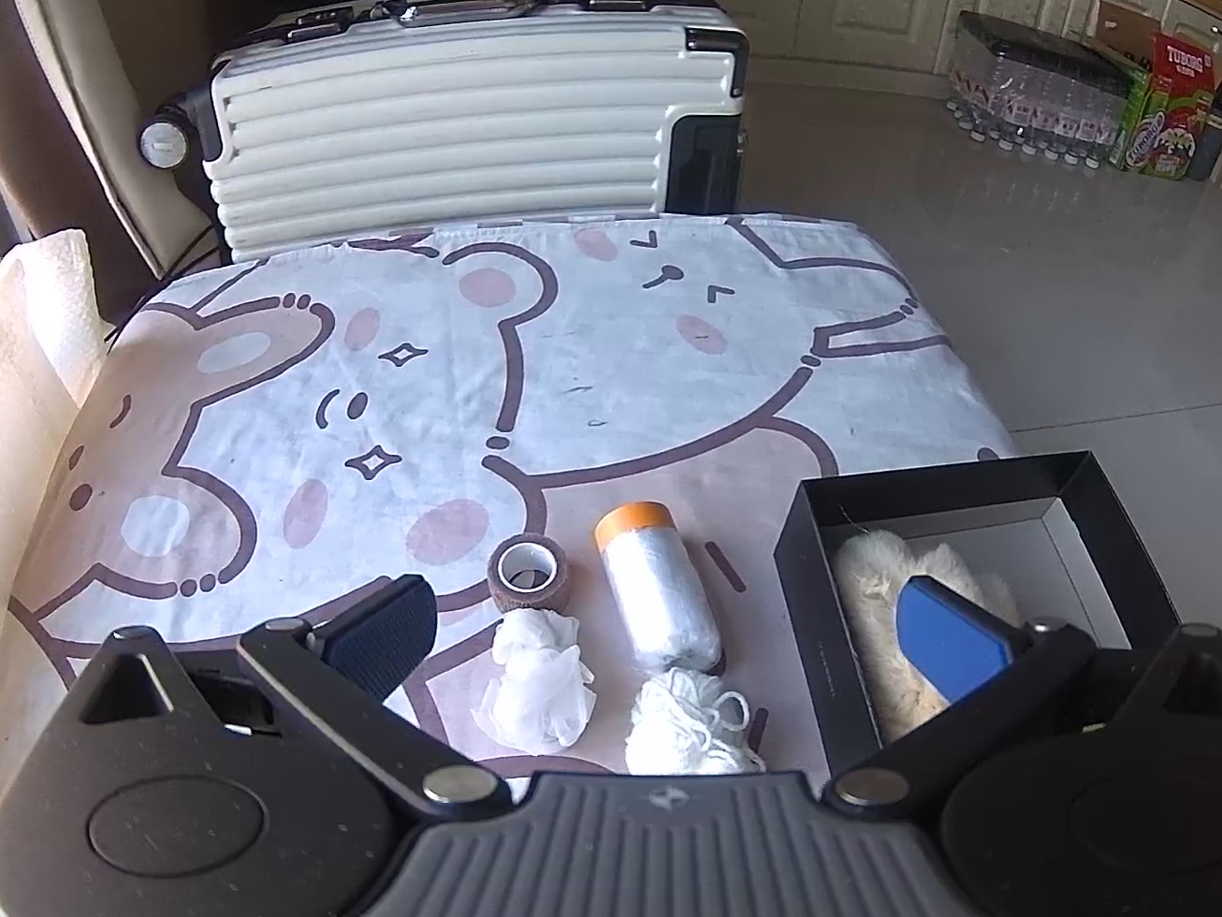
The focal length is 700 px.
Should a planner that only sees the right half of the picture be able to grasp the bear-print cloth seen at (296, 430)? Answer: No
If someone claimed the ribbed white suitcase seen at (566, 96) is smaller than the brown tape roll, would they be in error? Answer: Yes
